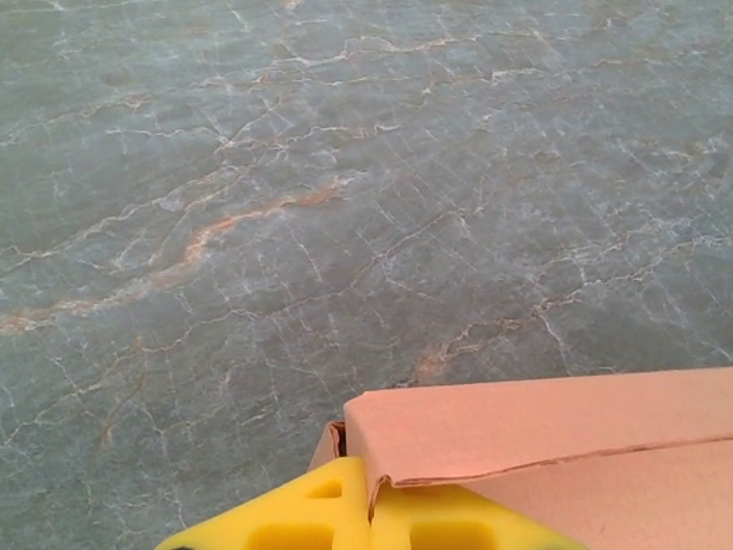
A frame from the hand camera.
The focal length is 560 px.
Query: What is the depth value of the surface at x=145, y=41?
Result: 31.3 cm.
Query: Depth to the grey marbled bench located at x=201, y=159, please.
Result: Close to 27.1 cm.
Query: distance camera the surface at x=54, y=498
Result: It's about 17.9 cm away.
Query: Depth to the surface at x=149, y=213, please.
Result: 24.8 cm from the camera.
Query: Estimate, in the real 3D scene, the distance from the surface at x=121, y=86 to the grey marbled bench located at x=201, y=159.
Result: The distance is about 6.7 cm.
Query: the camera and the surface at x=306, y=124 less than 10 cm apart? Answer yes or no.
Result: no
